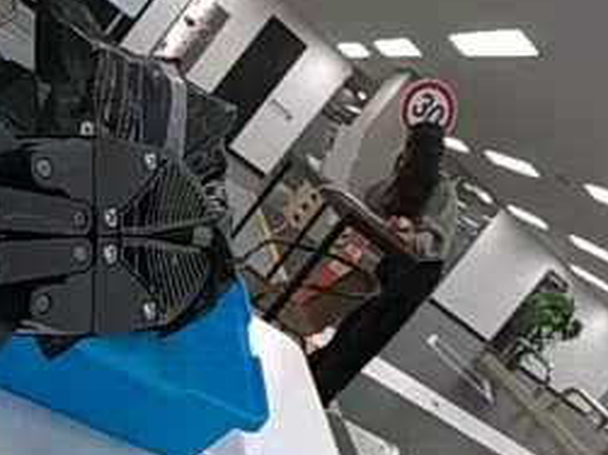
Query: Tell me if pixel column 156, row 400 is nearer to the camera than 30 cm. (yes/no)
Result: no
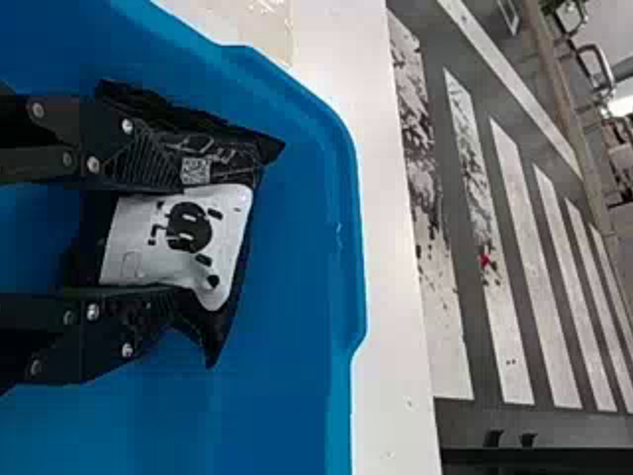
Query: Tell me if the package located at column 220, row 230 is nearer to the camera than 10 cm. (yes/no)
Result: no
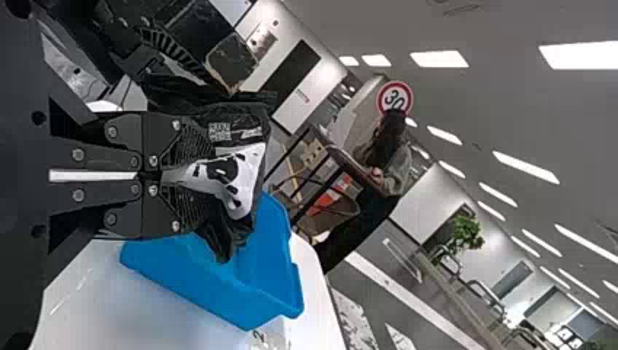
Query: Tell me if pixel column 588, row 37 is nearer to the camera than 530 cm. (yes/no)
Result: yes
